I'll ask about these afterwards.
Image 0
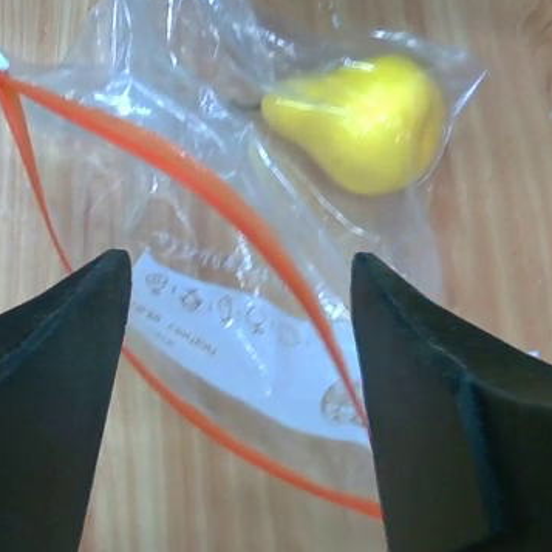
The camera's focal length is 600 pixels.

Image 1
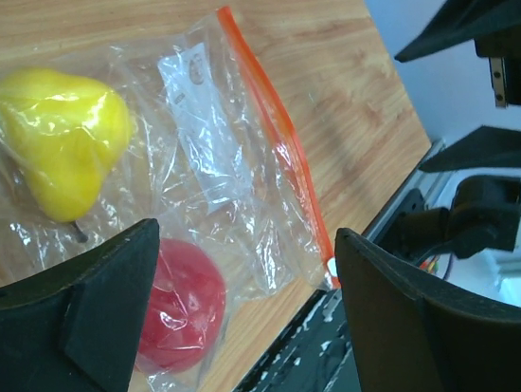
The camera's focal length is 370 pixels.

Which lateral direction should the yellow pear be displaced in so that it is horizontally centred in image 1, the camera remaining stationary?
Right.
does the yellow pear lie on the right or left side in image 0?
Right.
